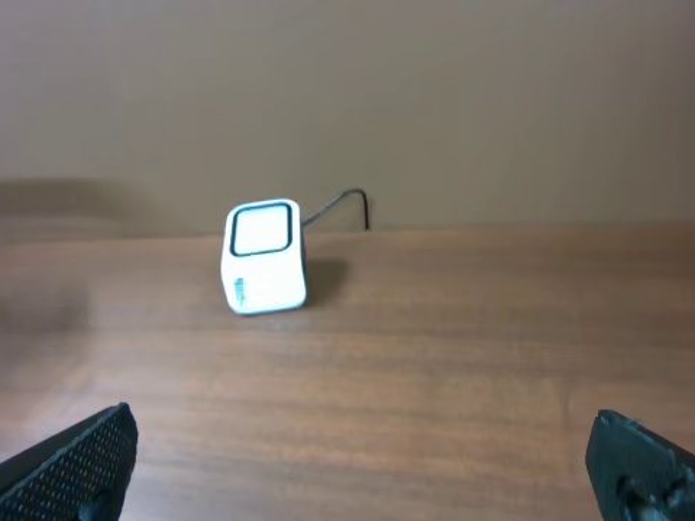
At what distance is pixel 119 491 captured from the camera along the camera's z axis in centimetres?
9.1

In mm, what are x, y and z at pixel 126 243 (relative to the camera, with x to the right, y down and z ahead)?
(-352, -27, 759)

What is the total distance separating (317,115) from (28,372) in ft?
1.443

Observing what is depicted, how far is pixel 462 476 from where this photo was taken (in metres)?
0.325

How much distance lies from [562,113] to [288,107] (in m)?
0.336

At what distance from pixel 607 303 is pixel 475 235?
7.79 inches

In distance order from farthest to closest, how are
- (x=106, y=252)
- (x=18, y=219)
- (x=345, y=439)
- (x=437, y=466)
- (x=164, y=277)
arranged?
1. (x=18, y=219)
2. (x=106, y=252)
3. (x=164, y=277)
4. (x=345, y=439)
5. (x=437, y=466)

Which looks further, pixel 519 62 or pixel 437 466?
pixel 519 62

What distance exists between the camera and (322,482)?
0.339 m

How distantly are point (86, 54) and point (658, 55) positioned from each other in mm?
695

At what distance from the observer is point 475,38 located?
1.705 feet

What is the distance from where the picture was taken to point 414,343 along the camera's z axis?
0.453 metres

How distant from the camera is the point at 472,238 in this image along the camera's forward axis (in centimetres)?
61.4

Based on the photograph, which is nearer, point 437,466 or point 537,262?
point 437,466

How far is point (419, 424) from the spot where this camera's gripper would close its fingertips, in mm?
296

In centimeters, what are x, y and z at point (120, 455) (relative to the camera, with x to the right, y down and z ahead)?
(-4.3, 3.7, 9.1)

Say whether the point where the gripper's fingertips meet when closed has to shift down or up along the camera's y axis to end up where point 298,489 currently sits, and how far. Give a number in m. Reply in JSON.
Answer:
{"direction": "down", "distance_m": 0.129}

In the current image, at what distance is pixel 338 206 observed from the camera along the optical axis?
0.668 metres

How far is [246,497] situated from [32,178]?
0.667m

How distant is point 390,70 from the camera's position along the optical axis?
558mm

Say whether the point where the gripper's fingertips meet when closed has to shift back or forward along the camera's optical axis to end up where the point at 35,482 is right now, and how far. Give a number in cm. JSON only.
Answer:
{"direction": "back", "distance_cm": 2.7}

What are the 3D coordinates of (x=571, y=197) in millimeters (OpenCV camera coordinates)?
(288, -81, 593)

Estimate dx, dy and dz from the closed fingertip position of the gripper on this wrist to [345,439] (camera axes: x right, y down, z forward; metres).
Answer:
(-0.004, 0.106, 0.274)

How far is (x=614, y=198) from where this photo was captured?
581mm

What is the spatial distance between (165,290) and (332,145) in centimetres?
28.7

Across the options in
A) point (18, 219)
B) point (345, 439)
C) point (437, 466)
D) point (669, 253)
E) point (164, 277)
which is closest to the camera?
point (437, 466)

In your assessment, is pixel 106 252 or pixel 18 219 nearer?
pixel 106 252
